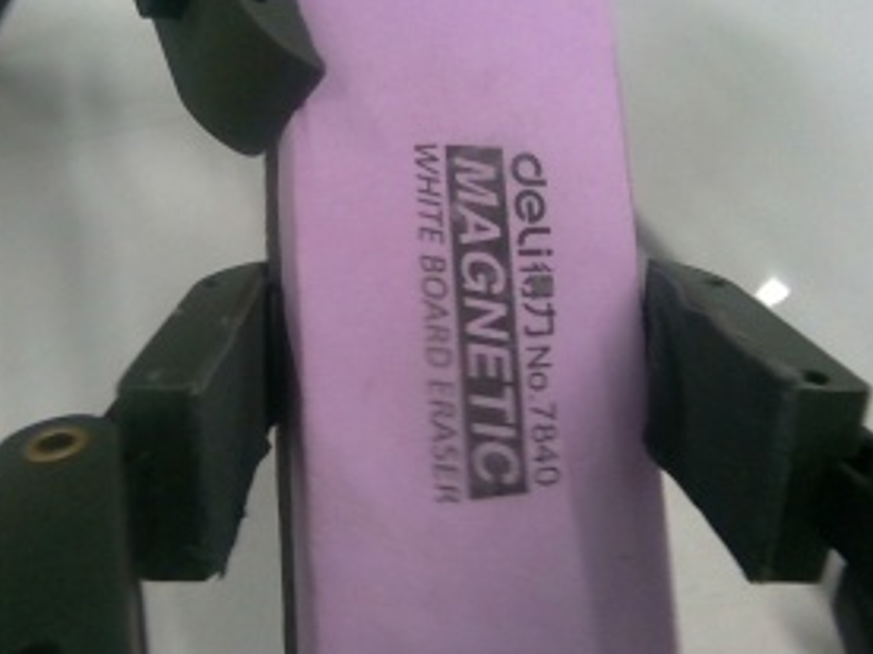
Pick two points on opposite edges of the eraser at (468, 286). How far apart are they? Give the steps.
Actual size ≈ 4.9 cm
Endpoints: (286, 294), (637, 279)
Apparent size = √((637 − 286)² + (294 − 279)²) = 351 px
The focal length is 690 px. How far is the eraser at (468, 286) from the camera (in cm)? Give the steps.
Distance from the camera = focal length × actual size ÷ apparent size = 690 × 4.9 ÷ 351 = 9.6 cm
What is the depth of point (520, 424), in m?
0.091
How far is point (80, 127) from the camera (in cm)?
27.6
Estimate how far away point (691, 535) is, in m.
0.171
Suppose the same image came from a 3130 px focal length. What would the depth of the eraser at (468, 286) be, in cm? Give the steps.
Distance from the camera = focal length × actual size ÷ apparent size = 3130 × 4.9 ÷ 351 = 43.7 cm
